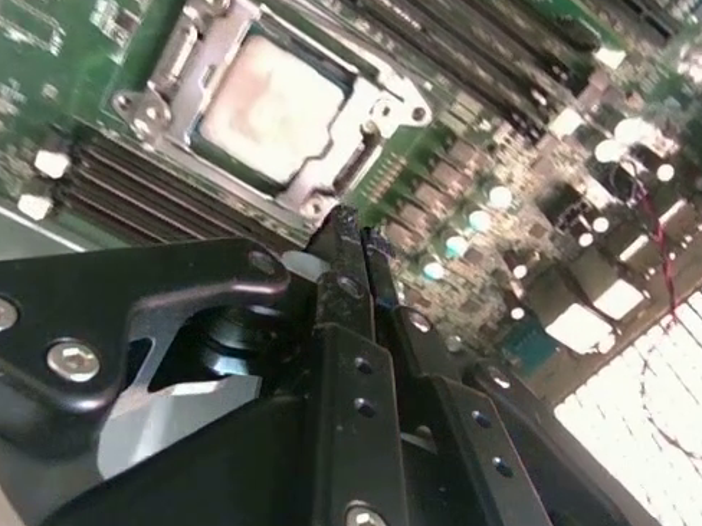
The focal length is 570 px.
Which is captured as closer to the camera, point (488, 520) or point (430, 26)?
point (488, 520)

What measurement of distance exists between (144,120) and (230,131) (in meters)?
0.033

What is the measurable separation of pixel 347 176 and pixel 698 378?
143 mm

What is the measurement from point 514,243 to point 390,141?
0.071 m

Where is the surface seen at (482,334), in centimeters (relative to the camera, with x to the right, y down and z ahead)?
(6.1, 3.4, 27.2)

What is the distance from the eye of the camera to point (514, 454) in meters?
0.088

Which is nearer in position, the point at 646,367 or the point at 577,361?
the point at 646,367

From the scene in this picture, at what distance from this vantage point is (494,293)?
261 millimetres

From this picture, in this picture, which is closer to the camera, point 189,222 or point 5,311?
point 5,311

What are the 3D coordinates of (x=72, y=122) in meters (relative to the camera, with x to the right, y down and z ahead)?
(-0.106, -0.053, 0.210)

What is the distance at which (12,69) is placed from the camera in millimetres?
200

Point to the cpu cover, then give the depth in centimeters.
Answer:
(186, 42), 19.3 centimeters

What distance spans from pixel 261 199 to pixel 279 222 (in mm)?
14

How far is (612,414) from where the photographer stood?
22.3cm

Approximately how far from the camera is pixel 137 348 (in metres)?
0.090

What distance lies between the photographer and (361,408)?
0.270ft

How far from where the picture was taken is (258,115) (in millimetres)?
205

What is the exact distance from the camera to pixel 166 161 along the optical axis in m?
0.220
